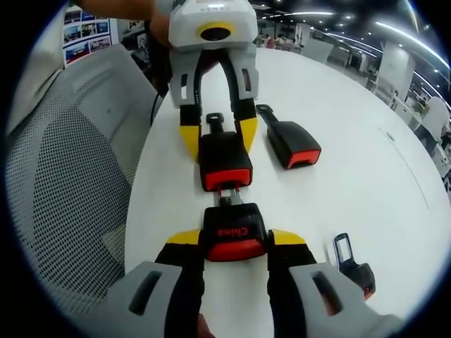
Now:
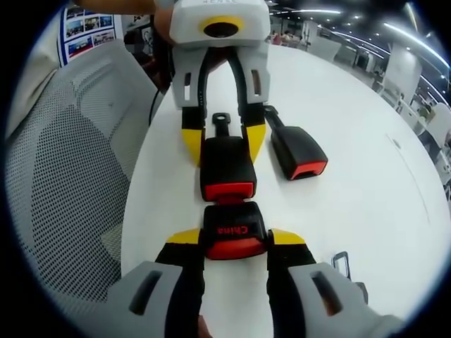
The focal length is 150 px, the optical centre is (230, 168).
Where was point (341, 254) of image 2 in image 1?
[342, 235]
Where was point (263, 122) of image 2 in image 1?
[254, 116]
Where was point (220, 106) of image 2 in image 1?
[214, 107]
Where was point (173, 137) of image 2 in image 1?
[172, 136]
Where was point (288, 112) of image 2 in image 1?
[282, 110]
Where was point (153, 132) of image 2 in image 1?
[154, 131]
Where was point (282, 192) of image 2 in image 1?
[279, 181]
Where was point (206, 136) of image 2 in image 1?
[202, 133]
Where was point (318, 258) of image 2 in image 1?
[319, 243]
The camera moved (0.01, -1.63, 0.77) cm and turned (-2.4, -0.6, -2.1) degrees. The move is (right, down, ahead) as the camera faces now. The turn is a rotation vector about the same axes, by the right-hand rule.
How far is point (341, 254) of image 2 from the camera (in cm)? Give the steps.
Same point in image 1: (342, 235)
Lens distortion: too large to triangulate
Estimated depth ≈ 10.3 cm
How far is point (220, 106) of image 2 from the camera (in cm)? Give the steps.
Same point in image 1: (214, 107)
Lens distortion: small
Corrected for the turn = (214, 107) rotated by (2.4, 0.6, 2.1) degrees = (218, 99)
Parallax in y = 99 − 106 = -7 px, too small to triangulate
Estimated depth ≈ 26.0 cm
